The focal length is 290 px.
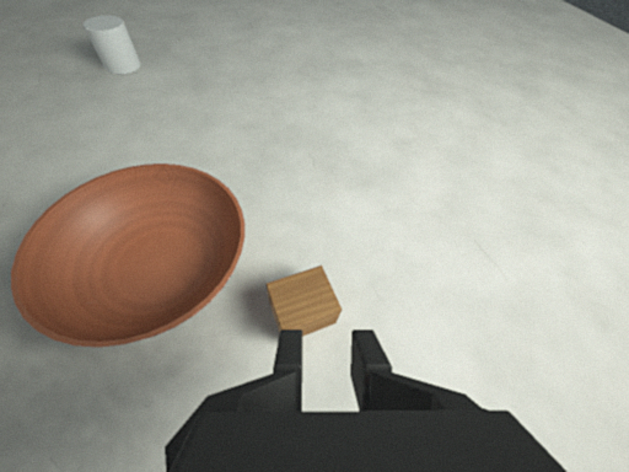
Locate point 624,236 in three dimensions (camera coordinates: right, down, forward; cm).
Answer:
(30.1, 0.1, 27.9)

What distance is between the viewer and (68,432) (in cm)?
16.7

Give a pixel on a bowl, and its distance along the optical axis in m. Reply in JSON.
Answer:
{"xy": [128, 255], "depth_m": 0.227}

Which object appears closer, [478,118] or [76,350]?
[76,350]

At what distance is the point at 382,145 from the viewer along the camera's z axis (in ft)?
1.079

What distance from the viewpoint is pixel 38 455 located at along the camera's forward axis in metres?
0.160

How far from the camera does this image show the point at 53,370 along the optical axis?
0.183 meters

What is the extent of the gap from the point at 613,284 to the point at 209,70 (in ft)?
1.645

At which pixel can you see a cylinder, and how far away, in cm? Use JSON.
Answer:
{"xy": [112, 43], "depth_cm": 34.2}

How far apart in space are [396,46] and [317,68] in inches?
6.19

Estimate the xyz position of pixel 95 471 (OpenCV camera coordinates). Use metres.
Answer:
(-0.121, 0.130, 0.158)

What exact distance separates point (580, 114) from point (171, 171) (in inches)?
20.49

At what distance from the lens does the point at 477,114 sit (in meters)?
0.377

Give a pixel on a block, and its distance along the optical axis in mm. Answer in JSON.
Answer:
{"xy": [304, 301], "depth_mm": 187}

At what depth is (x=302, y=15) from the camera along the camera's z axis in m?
0.511

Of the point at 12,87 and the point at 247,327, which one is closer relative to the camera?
the point at 247,327

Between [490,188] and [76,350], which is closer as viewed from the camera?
[76,350]

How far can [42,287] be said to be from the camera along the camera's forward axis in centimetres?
18.4

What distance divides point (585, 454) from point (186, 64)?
21.65 inches

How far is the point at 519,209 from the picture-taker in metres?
0.289
